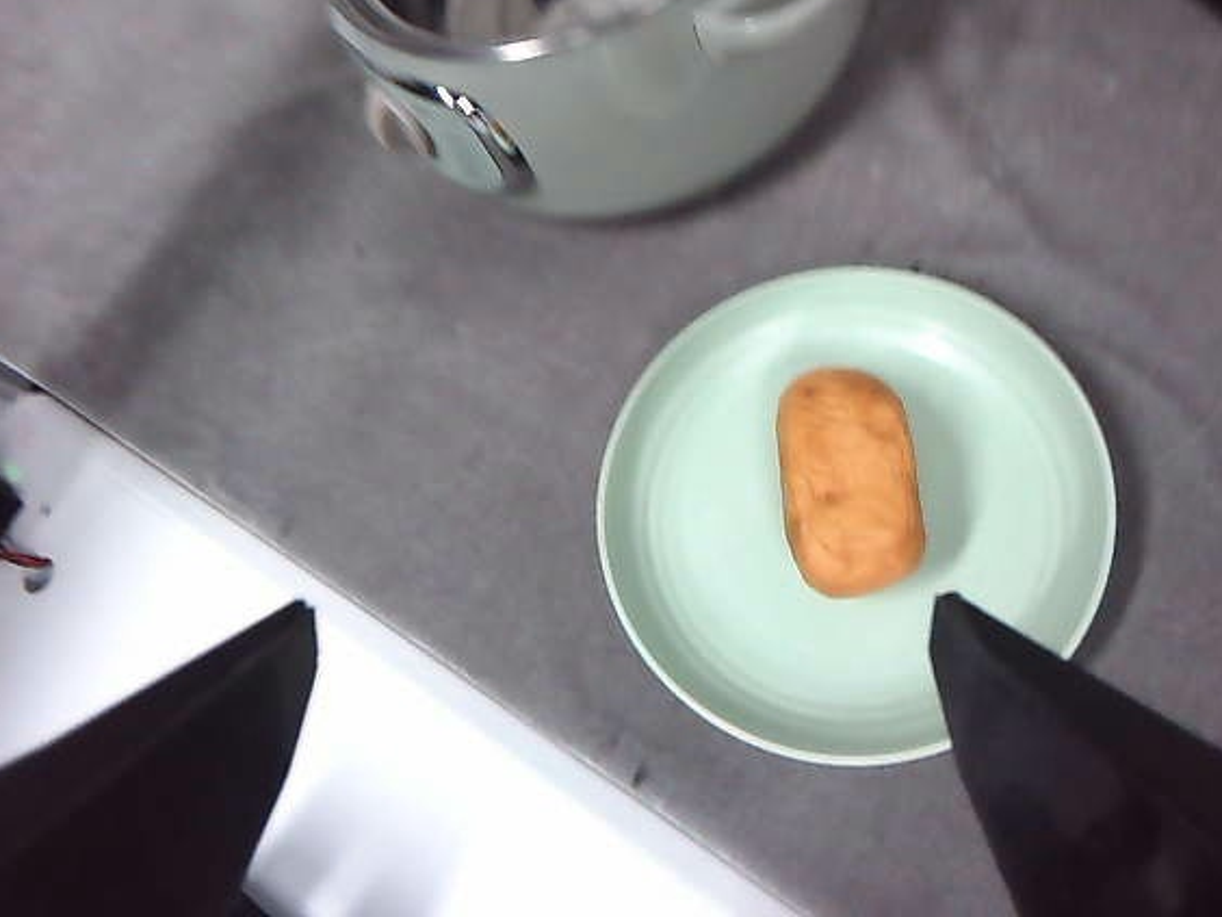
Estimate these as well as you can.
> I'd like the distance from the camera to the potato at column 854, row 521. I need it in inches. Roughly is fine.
14
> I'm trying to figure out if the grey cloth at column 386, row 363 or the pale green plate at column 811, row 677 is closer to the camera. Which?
pale green plate
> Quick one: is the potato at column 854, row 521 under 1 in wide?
No.
